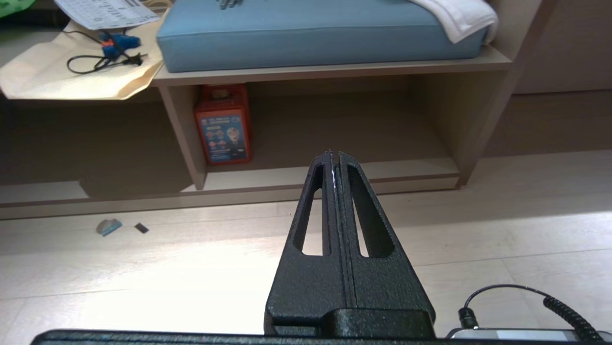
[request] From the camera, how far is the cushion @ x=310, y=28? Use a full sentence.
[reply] The photo places the cushion @ x=310, y=28 at a depth of 64.2 centimetres.
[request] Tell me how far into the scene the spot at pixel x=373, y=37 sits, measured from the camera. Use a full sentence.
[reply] In this image, the depth of the spot at pixel x=373, y=37 is roughly 66.5 centimetres.
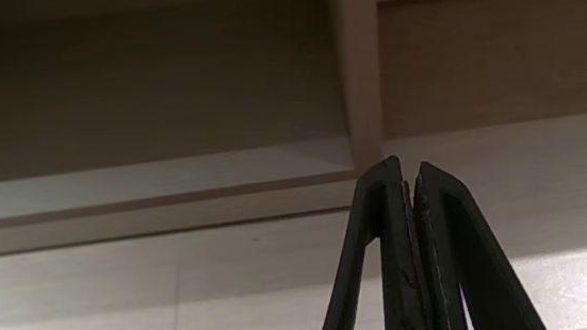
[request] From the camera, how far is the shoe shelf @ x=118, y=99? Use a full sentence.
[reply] The photo places the shoe shelf @ x=118, y=99 at a depth of 111.0 centimetres.
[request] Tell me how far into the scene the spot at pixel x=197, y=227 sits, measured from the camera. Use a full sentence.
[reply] In this image, the depth of the spot at pixel x=197, y=227 is roughly 99.6 centimetres.
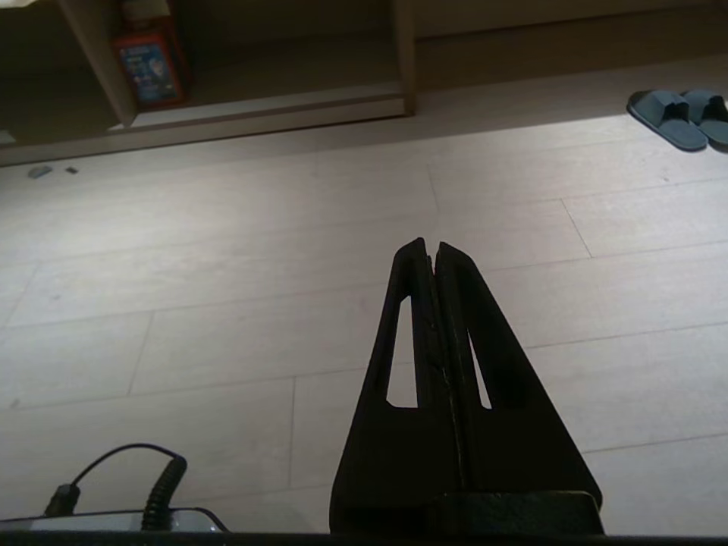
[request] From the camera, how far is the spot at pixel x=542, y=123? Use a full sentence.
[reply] The photo places the spot at pixel x=542, y=123 at a depth of 131.8 centimetres.
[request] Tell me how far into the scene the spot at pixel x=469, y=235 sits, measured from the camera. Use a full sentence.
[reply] In this image, the depth of the spot at pixel x=469, y=235 is roughly 105.8 centimetres.
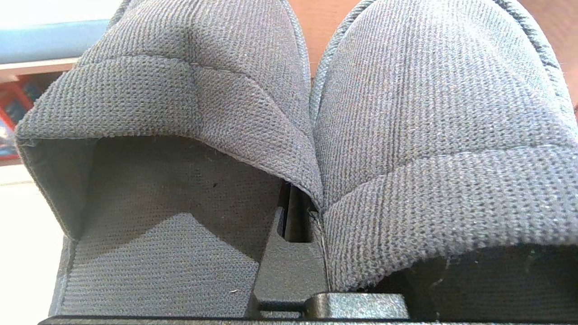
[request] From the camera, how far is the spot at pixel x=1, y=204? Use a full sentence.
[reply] The photo places the spot at pixel x=1, y=204 at a depth of 91.4 centimetres.
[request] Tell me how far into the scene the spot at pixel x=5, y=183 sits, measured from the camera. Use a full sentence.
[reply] In this image, the depth of the spot at pixel x=5, y=183 is roughly 89.4 centimetres.
